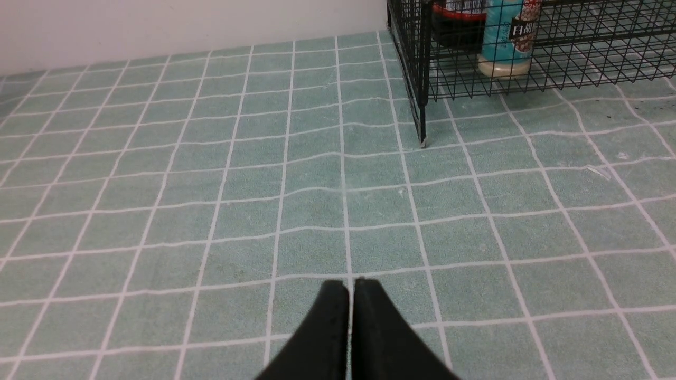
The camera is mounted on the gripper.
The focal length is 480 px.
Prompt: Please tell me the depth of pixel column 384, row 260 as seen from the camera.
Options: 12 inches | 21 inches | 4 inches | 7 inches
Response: 12 inches

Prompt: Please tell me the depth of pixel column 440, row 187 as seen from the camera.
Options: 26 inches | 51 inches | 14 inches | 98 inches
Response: 14 inches

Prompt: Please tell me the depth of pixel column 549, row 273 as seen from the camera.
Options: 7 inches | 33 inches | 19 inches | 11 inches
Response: 11 inches

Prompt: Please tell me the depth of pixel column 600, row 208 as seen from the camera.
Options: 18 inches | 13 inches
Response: 13 inches

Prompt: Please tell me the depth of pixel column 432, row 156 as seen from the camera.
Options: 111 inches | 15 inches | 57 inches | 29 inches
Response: 15 inches

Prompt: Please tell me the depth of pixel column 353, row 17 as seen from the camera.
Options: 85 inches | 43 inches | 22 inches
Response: 22 inches

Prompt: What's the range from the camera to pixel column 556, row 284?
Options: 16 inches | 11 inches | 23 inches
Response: 11 inches

